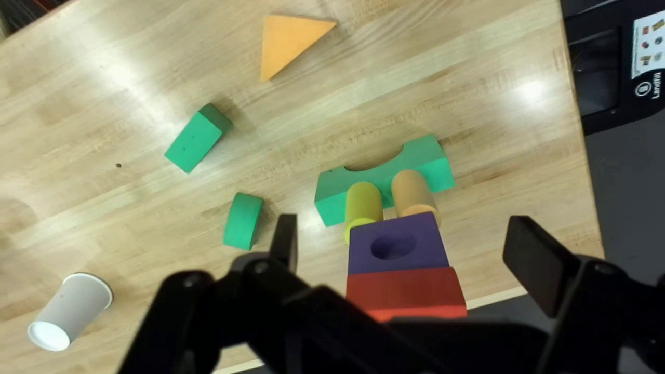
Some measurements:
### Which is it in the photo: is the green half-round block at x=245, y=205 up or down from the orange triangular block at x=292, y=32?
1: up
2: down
2

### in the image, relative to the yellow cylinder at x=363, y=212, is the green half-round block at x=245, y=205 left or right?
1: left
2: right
1

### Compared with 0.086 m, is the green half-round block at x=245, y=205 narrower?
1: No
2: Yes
2

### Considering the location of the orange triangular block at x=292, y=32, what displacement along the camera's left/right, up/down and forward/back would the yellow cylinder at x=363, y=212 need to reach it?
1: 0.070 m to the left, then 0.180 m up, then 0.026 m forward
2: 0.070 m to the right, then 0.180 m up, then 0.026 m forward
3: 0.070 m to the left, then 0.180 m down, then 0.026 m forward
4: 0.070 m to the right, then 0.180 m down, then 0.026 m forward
1

